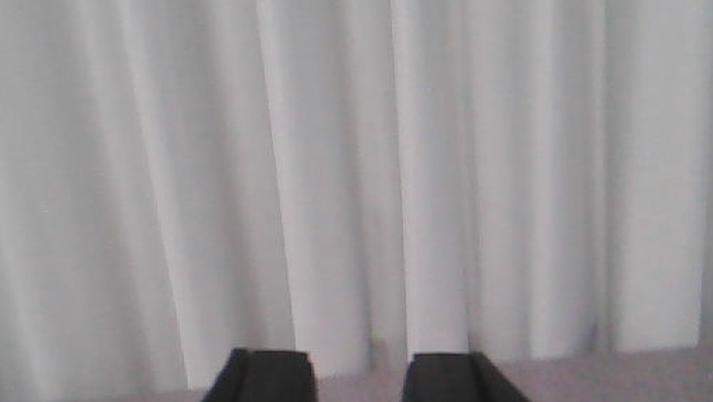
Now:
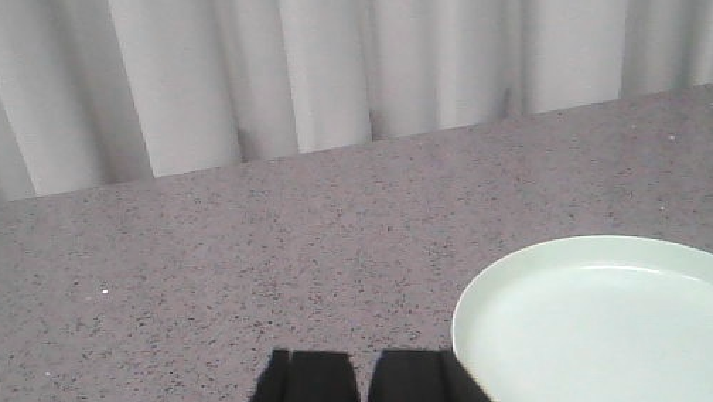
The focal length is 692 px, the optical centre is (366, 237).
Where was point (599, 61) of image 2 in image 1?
[678, 310]
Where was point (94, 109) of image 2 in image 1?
[240, 319]
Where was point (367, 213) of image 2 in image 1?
out of view
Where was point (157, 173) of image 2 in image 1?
hidden
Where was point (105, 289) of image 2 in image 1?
out of view
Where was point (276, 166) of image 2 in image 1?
[385, 380]
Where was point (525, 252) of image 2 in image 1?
out of view
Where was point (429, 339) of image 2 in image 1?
out of view
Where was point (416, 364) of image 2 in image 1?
on the gripper
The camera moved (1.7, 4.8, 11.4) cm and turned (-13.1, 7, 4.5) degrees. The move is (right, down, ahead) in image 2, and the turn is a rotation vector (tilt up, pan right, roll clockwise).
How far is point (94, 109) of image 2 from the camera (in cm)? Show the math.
Same point in image 1: (240, 319)
Lens distortion: small
With the camera's turn undone = (240, 319) rotated by (13.1, -7, -4.5) degrees = (151, 173)
Disparity in y = 173 - 109 = 64 px
Pixels from centre = 173 - 237 = -64 px
Depth = (focal length * move down - pixels from centre * move ahead) / disparity = (692 * 4.8 - (-64) * 11.4) / 64 = (3321.6 - (-729.6)) / 64 = 4051.2 / 64 = 63.3 cm
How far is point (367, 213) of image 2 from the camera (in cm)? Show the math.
Same point in image 1: out of view, so can't triangulate
Depth by eye ≈ 54.9 cm
